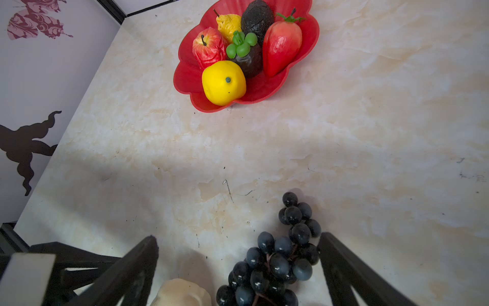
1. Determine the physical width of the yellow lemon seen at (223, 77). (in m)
0.061 meters.
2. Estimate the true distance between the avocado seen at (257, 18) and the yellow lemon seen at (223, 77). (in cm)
13.0 centimeters.
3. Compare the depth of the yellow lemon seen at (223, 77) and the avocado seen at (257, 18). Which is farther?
The avocado.
